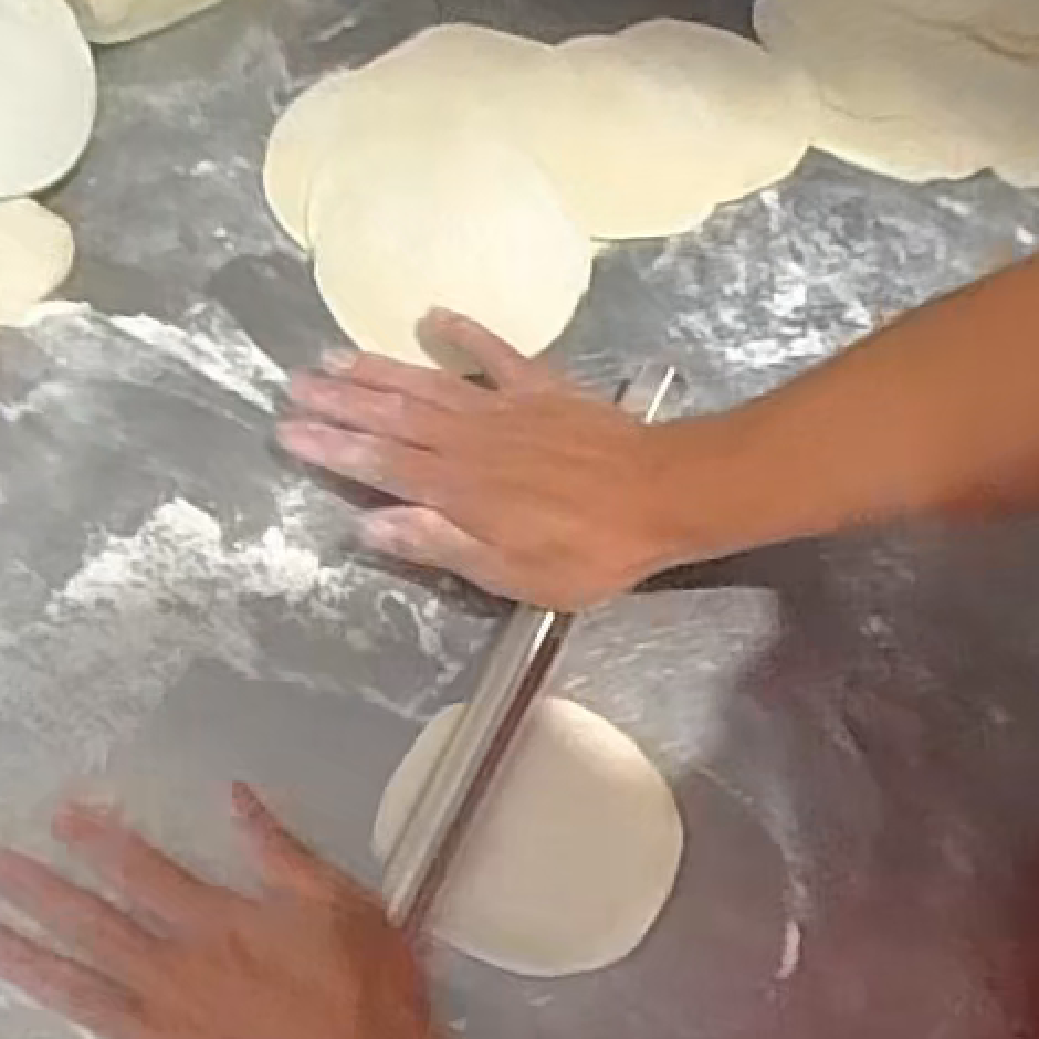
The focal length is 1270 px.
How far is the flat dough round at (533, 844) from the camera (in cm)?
47.0
